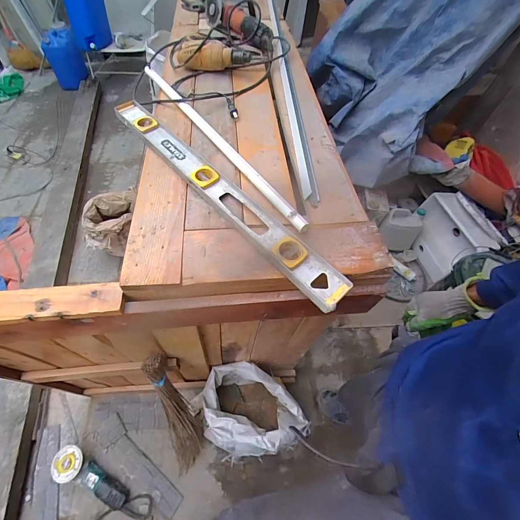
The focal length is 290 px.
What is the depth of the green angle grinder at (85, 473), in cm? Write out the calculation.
Edge pixels: (53, 459), (130, 494)
Physical size: about 29.1 cm
Size in pixels = sqrt((130 - 53)^2 + (494 - 459)^2) = 85 px
Distance = focal length * physical size / size in pixels = 290 * 29.1 / 85 = 99.3 cm
